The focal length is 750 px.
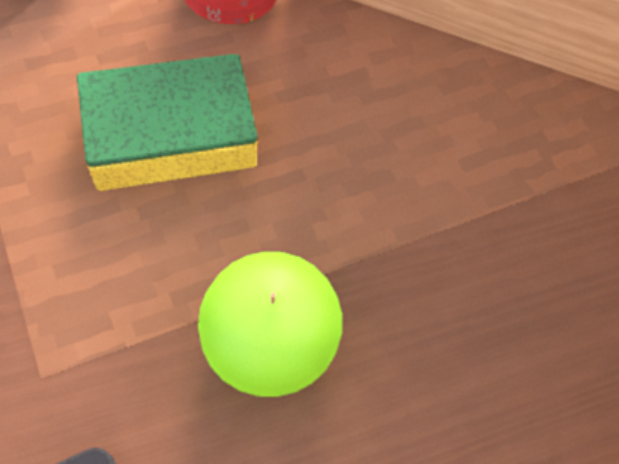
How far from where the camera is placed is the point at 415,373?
0.422 metres

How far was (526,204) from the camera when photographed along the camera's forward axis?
0.471 metres

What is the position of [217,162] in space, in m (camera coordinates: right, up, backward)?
(-0.055, 0.041, -0.451)

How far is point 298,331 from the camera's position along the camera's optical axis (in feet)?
1.181

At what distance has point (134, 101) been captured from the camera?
44.0cm

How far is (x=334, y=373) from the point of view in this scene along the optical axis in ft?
1.373

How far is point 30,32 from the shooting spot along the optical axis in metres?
0.497

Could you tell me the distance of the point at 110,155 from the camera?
0.424 m

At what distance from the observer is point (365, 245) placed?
0.451 m

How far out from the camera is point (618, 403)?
16.62 inches
